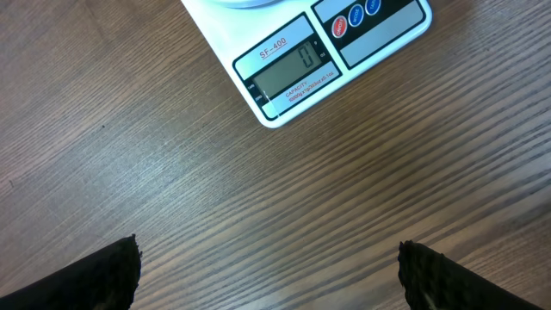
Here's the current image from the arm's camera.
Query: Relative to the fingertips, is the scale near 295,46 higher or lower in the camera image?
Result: Higher
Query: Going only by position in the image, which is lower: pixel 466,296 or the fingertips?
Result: Pixel 466,296
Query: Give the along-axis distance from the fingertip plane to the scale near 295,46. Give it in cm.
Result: 15.6 cm
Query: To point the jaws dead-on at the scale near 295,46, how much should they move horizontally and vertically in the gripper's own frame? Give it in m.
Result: Right 0.015 m / up 0.053 m
